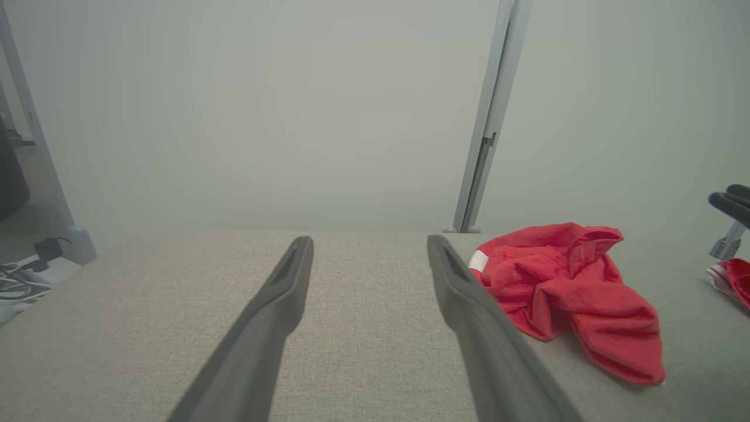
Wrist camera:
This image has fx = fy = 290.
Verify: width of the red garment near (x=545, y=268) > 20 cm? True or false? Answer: False
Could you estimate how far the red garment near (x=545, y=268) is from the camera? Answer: Roughly 29 cm
